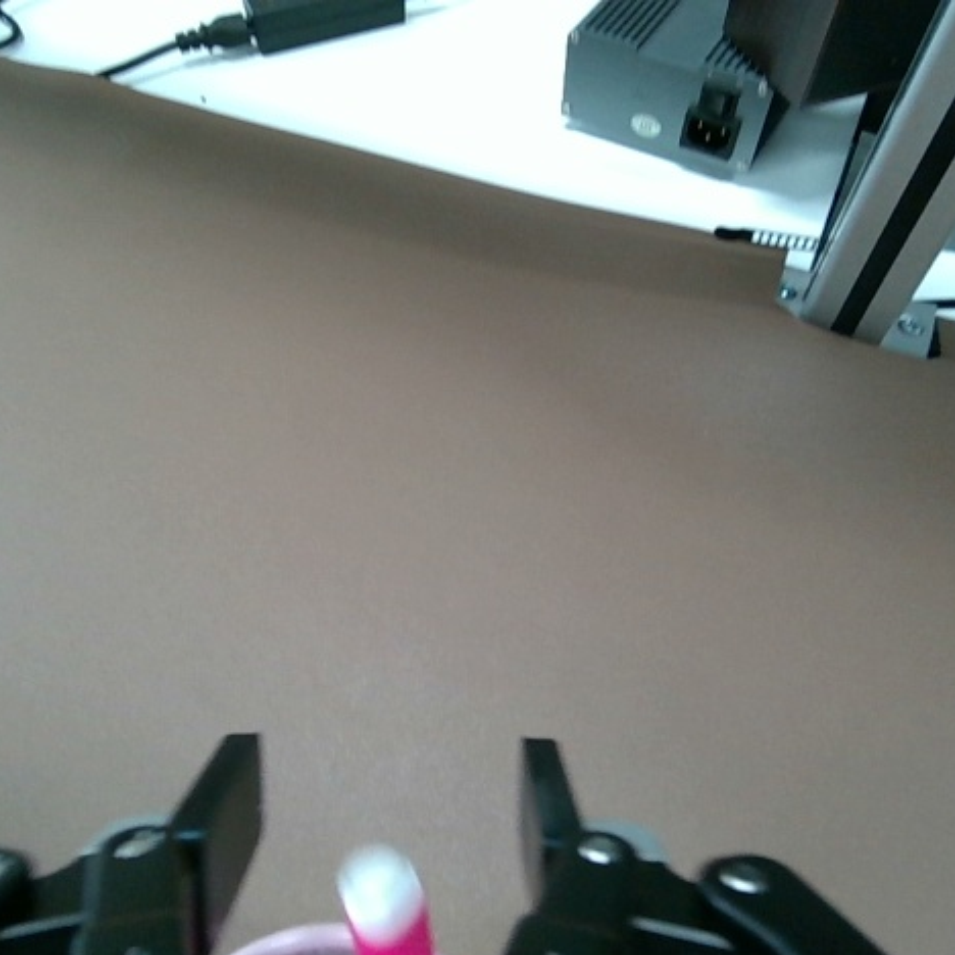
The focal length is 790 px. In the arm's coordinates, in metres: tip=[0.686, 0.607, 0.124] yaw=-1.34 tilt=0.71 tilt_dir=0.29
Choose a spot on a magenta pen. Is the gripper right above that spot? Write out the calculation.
Magenta pen: pixel (384, 917)
Going straight down, the gripper lands at: (434, 873)
Offset right in the image ≈ -0.004 m
Offset up in the image ≈ -0.023 m
Image right, in the arm's axes = (cos(yaw), sin(yaw)) = (cos(-1.34), sin(-1.34)) = (0.229, -0.973)
Image up, in the arm's axes = (-sin(yaw), cos(yaw)) = (0.973, 0.229)
Move = offset right × image right + offset up × image up = -0.004 × (0.229, -0.973) + (-0.023) × (0.973, 0.229) = (-0.023, -0.001) m
New position = tip + move = (0.686, 0.607) + (-0.023, -0.001) = (0.663, 0.606) m
Length of the move = √((-0.023)² + (-0.001)²) = 0.023 m
Lined up (within 0.02 m)? 0.023 ≥ 0.02, so no
